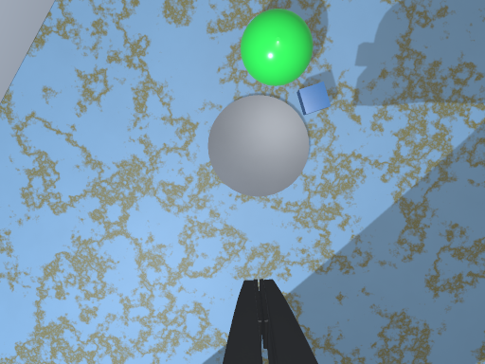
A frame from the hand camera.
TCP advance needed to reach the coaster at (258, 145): 7.0in
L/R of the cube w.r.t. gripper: right
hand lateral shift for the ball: right: 0.9in
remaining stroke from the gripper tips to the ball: 6.0in
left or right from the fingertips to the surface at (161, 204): left
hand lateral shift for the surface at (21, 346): left: 8.8in
